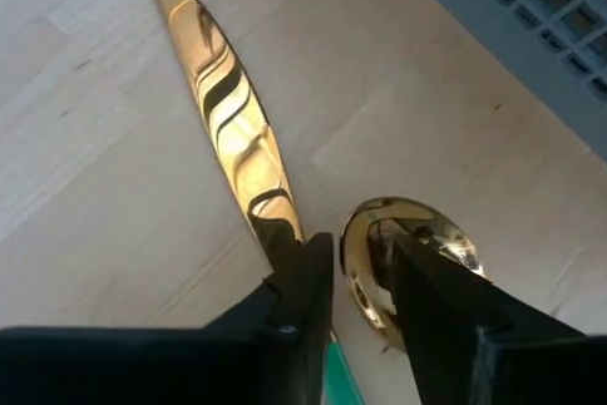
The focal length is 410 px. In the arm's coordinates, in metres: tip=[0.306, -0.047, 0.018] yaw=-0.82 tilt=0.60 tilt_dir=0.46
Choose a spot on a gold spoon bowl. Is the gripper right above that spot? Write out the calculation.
Gold spoon bowl: pixel (381, 232)
Spot straight below the gripper: (335, 256)
Error right in the image ≈ 0.014 m
Error up in the image ≈ 0.008 m
Image right, in the arm's axes = (cos(yaw), sin(yaw)) = (cos(-0.82), sin(-0.82)) = (0.682, -0.731)
Image up, in the arm's axes = (-sin(yaw), cos(yaw)) = (0.731, 0.682)
Move = error right × image right + error up × image up = 0.014 × (0.682, -0.731) + 0.008 × (0.731, 0.682) = (0.015, -0.005) m
New position = tip + move = (0.306, -0.047) + (0.015, -0.005) = (0.321, -0.052) m
Distance to move = √(0.015² + (-0.005)²) = 0.016 m
Lined up (within 0.02 m)? 0.016 < 0.02, so yes
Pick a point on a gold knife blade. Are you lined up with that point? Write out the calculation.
Gold knife blade: pixel (221, 104)
Spot straight below the gripper: (335, 256)
Error right in the image ≈ -0.036 m
Error up in the image ≈ 0.046 m
Image right, in the arm's axes = (cos(yaw), sin(yaw)) = (cos(-0.82), sin(-0.82)) = (0.682, -0.731)
Image up, in the arm's axes = (-sin(yaw), cos(yaw)) = (0.731, 0.682)
Move = error right × image right + error up × image up = -0.036 × (0.682, -0.731) + 0.046 × (0.731, 0.682) = (0.009, 0.058) m
New position = tip + move = (0.306, -0.047) + (0.009, 0.058) = (0.315, 0.011) m
Distance to move = √(0.009² + 0.058²) = 0.059 m
Lined up (within 0.02 m)? 0.059 ≥ 0.02, so no
